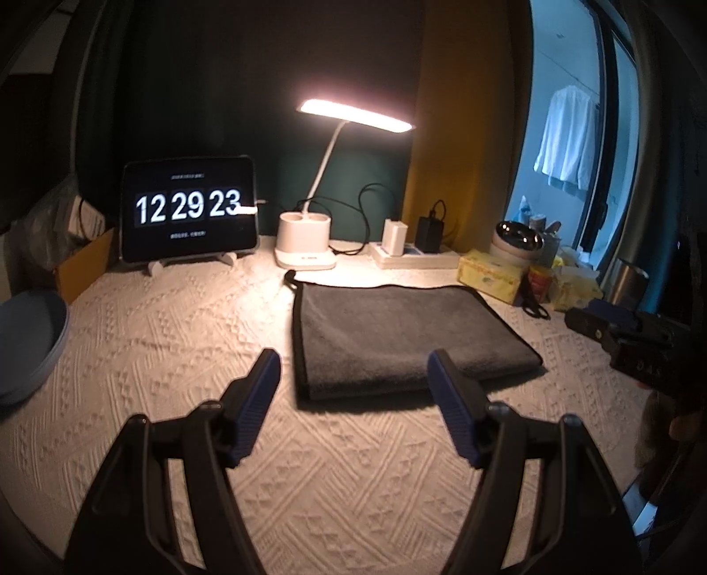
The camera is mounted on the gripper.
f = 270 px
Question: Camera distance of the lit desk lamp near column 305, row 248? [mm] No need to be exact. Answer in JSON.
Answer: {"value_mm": 467}

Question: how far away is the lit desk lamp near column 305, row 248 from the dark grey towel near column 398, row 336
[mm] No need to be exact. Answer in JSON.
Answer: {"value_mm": 245}

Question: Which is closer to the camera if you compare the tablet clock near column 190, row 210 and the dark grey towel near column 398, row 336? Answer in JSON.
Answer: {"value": "dark grey towel"}

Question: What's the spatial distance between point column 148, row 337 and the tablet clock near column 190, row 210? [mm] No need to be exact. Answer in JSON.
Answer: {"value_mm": 238}

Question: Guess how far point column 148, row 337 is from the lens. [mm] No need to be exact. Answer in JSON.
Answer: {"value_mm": 235}

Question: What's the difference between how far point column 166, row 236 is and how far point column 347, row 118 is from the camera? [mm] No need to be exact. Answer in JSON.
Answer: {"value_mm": 53}

